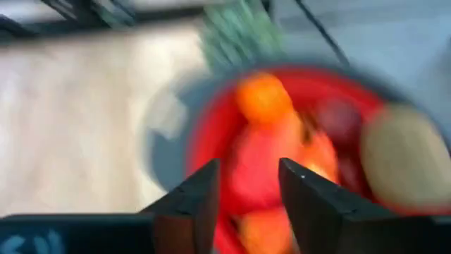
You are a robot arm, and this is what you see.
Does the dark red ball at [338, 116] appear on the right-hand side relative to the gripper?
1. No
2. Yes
2
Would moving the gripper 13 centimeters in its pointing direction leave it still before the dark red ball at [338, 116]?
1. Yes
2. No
2
